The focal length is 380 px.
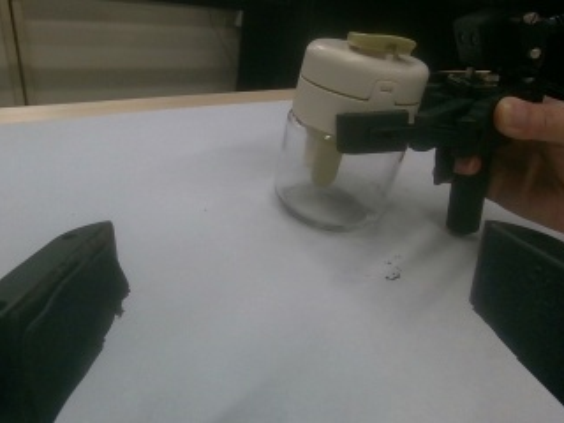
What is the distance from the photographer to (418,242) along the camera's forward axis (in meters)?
0.288

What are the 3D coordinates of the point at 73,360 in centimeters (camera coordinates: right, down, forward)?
(-3.8, 2.7, 6.7)

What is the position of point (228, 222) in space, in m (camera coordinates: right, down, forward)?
(-0.037, 0.008, 0.259)

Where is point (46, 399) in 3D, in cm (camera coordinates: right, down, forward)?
(-3.8, 3.1, 6.0)

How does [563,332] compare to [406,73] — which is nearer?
[563,332]

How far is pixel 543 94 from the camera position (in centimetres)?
23.8

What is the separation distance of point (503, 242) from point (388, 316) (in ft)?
0.457

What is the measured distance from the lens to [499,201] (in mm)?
284

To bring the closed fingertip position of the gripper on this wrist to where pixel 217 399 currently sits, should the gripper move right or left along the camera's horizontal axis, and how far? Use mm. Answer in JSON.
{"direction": "left", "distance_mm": 29}

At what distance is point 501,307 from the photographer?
8.7 cm

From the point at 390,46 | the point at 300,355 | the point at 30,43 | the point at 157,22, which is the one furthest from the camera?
the point at 157,22

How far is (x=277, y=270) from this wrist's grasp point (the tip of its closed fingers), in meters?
0.119

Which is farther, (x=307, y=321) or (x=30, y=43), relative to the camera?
(x=30, y=43)

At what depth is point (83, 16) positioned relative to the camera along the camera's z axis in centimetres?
127.0

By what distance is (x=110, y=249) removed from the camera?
0.262 feet

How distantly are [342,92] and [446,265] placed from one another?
0.459 ft

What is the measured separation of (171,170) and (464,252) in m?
0.232

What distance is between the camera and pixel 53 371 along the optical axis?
61mm

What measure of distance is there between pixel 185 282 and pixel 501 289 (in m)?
0.157

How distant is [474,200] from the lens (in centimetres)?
27.5

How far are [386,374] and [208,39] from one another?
171.8cm

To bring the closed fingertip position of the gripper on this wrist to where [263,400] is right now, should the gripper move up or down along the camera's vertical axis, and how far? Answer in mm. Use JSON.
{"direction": "down", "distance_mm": 71}

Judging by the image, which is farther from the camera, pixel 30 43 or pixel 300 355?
pixel 30 43

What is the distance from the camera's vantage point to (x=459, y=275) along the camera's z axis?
0.263 metres

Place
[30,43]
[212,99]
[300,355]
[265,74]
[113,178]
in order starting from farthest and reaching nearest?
[265,74], [30,43], [212,99], [113,178], [300,355]

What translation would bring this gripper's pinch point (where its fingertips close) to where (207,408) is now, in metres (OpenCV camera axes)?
(-0.032, 0.071, 0.037)

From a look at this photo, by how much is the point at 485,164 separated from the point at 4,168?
13.09 inches
